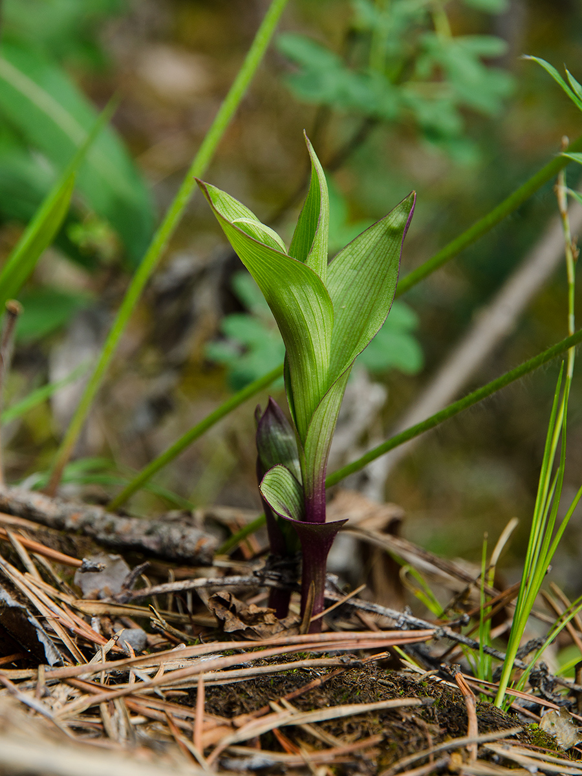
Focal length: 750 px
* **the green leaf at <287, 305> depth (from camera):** 17 cm
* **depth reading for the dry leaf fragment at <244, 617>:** 20 cm
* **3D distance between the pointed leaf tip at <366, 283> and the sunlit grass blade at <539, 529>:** 8 cm
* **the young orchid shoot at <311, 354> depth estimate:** 18 cm
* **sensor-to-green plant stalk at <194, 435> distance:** 24 cm
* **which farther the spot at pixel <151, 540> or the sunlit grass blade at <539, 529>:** the spot at pixel <151, 540>
